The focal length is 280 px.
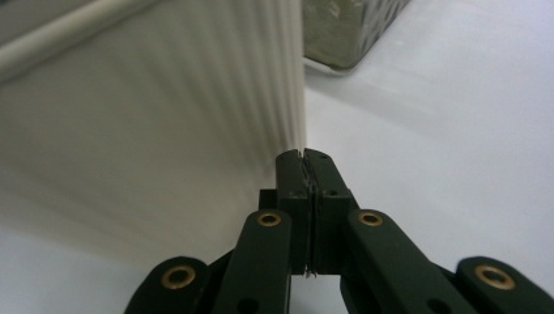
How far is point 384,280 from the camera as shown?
0.053 meters

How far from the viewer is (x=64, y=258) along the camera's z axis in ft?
0.481

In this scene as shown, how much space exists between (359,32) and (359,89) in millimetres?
35

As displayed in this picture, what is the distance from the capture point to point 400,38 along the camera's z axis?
0.195 m

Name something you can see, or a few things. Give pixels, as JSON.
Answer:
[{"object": "ribbed cream bottle", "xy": [162, 123]}]

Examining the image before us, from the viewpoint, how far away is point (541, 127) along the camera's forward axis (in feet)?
0.494

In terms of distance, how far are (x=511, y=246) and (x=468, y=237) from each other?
0.017 meters

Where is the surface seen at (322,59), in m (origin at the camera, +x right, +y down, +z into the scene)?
(0.030, -0.063, 0.183)

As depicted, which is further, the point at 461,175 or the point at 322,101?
the point at 322,101

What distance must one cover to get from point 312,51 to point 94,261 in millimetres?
172

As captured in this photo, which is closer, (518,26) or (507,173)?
(507,173)

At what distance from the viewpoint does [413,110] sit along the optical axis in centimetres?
16.5

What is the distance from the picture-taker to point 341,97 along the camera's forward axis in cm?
17.6

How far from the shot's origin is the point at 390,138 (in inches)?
6.23

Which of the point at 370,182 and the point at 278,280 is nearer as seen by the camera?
the point at 278,280

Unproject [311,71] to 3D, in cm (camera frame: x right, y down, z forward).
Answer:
(2.4, -5.8, 19.0)

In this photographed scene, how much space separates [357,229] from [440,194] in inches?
3.74

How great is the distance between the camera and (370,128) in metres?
0.162
